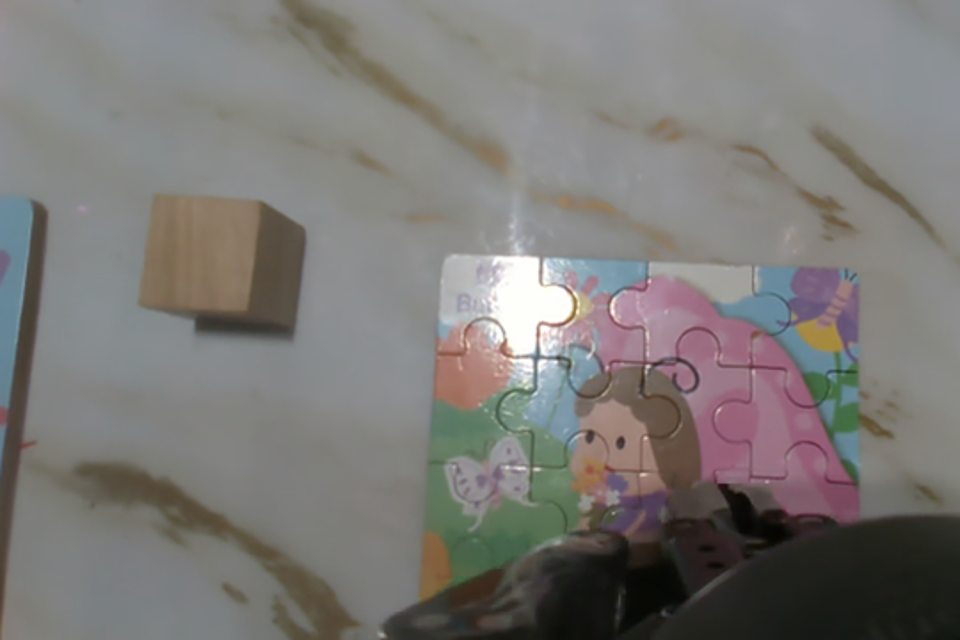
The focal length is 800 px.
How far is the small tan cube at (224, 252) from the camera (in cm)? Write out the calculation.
Physical span ≈ 3.1 cm
Endpoints: (216, 319), (231, 199)
Apparent span = √((231 - 216)² + (319 - 199)²) = 121 px
Depth = focal length × physical span / apparent span = 800 × 3.1 / 121 = 20.5 cm
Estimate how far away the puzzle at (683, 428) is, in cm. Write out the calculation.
Physical span ≈ 11.9 cm
Endpoints: (432, 426), (855, 430)
Apparent span = √((855 - 432)² + (430 - 426)²) = 423 px
Depth = focal length × physical span / apparent span = 800 × 11.9 / 423 = 22.5 cm
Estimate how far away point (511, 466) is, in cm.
22.6
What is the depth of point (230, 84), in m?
0.244
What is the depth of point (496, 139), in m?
0.240
